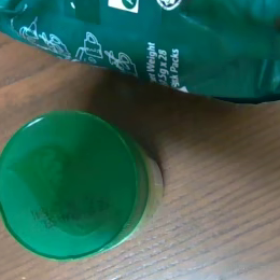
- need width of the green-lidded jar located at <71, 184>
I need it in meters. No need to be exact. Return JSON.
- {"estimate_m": 0.07}
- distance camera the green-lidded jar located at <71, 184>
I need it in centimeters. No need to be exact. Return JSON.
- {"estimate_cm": 15}
